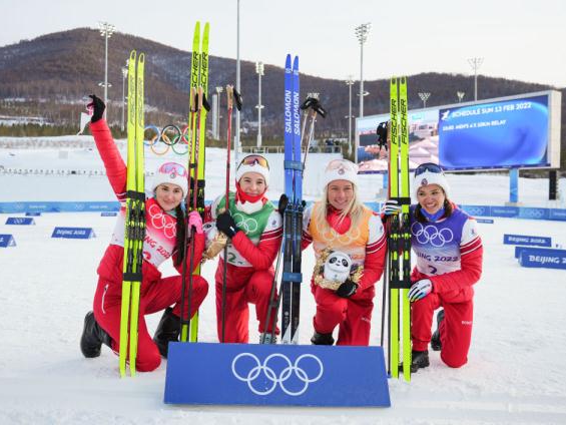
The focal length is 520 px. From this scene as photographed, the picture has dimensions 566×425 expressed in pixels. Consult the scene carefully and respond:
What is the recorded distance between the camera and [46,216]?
17352 mm

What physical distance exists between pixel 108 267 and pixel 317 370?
1424mm

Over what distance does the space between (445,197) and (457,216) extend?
138mm

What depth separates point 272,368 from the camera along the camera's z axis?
2.60m

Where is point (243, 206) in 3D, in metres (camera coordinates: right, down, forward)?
(-0.25, -0.04, 3.32)

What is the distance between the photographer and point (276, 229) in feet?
10.7

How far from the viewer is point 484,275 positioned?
6904 millimetres

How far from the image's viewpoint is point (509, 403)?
8.73 ft

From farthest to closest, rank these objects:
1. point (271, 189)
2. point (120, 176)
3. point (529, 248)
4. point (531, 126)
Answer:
1. point (271, 189)
2. point (531, 126)
3. point (529, 248)
4. point (120, 176)

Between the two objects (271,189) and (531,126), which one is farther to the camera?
(271,189)

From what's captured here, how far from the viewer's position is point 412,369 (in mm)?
3139

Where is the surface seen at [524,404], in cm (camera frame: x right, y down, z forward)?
(123, 98, 264)

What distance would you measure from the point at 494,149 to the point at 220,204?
69.0 ft

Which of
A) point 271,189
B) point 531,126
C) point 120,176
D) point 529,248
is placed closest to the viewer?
point 120,176

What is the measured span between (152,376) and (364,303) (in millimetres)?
1377

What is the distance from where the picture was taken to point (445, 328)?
3384mm

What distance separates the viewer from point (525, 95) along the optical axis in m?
20.9

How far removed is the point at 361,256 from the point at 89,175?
28.6 m

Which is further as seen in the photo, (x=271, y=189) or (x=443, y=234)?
(x=271, y=189)

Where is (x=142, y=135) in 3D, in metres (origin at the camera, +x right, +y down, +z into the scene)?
(-0.86, -0.47, 3.17)

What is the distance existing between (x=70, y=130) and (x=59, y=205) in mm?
37548

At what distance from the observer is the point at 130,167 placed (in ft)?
9.91
